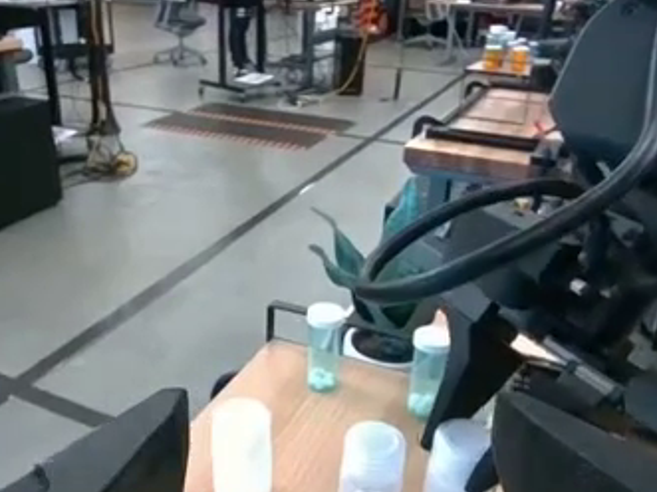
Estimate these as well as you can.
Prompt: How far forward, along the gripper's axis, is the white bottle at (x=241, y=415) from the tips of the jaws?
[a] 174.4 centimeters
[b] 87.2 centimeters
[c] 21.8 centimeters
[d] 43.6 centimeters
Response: [c]

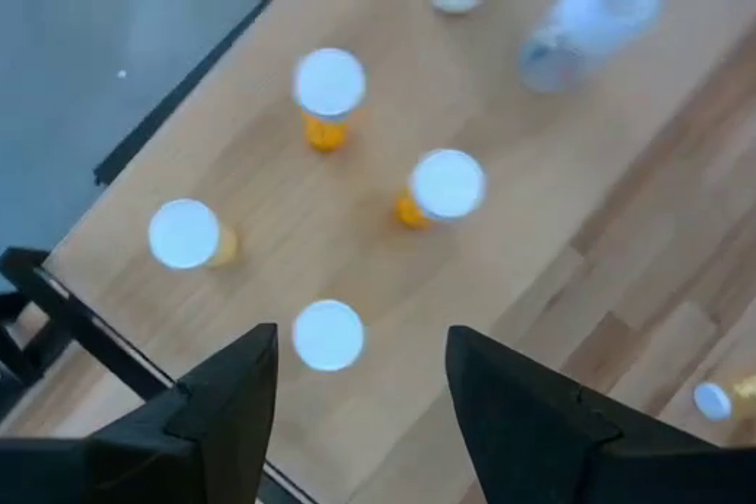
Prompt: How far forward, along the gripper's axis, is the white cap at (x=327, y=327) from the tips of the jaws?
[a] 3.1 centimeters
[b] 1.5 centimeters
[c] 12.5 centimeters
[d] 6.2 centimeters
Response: [d]

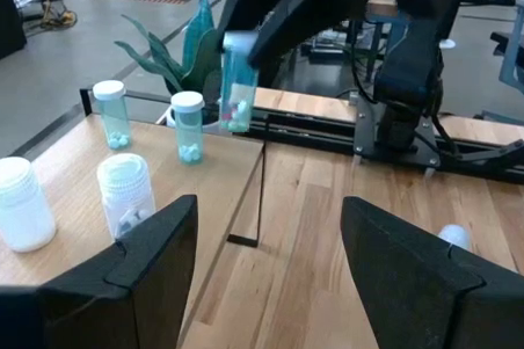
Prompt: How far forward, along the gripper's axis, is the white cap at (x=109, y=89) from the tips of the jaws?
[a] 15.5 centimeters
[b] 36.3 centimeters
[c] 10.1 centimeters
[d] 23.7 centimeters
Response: [d]

